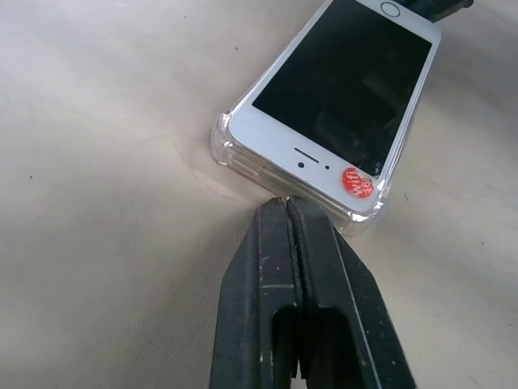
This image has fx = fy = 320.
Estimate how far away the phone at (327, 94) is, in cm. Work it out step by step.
Physical size ≈ 5.8 cm
Edges: (266, 72), (409, 124)
Size in the image = sqrt((409 - 266)^2 + (124 - 72)^2) = 152 px
Distance = focal length * physical size / size in the image = 320 * 5.8 / 152 = 12.2 cm
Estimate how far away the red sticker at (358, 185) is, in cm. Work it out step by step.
Physical size ≈ 1.1 cm
Edges: (342, 173), (370, 194)
Size in the image = sqrt((370 - 342)^2 + (194 - 173)^2) = 35 px
Distance = focal length * physical size / size in the image = 320 * 1.1 / 35 = 10.1 cm
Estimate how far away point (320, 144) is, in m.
0.108
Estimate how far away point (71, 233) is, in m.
0.086
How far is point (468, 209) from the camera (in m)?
0.117
